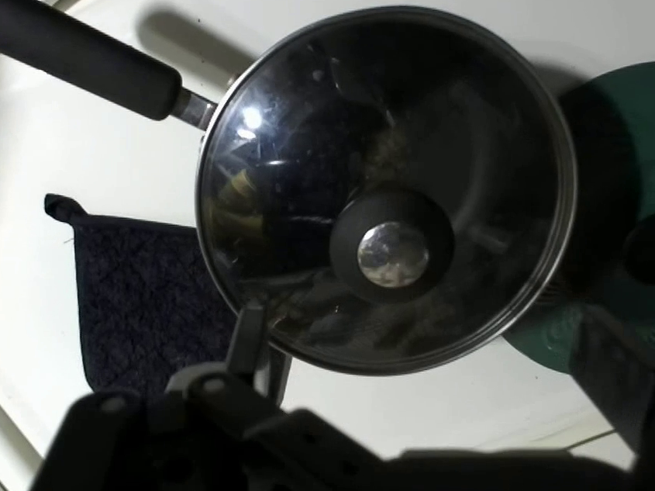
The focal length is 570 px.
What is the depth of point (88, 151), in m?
0.395
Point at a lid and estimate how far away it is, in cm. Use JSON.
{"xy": [386, 199], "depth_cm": 22.8}
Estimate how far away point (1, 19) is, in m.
0.243
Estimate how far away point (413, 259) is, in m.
0.226
